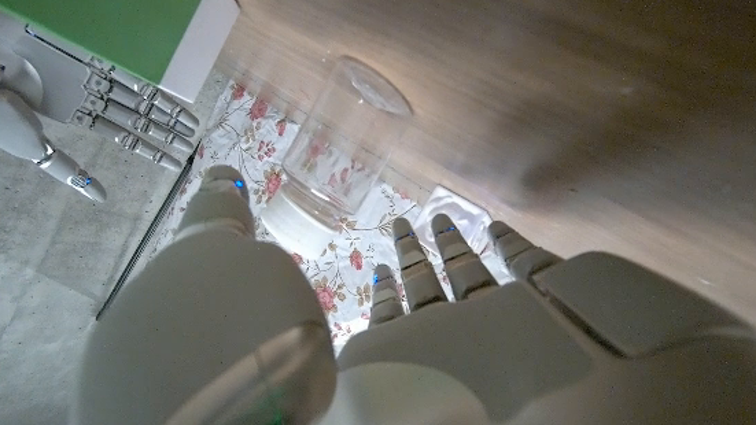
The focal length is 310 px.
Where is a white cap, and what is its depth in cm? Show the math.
Position in the image: (295, 228)
Edges: (269, 201), (320, 251)
Size in the image = √((320 − 269)² + (251 − 201)²) = 71 px
Actual size ≈ 3.3 cm
Depth = focal length × actual size / size in the image = 310 × 3.3 / 71 = 14.4 cm
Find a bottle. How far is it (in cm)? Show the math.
Position in the image: (357, 122)
Edges: (295, 139), (374, 183)
Size in the image = √((374 − 295)² + (183 − 139)²) = 90 px
Actual size ≈ 4.4 cm
Depth = focal length × actual size / size in the image = 310 × 4.4 / 90 = 15.2 cm
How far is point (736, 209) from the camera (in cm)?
7.3
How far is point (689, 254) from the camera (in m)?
0.109
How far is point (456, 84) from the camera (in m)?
0.102
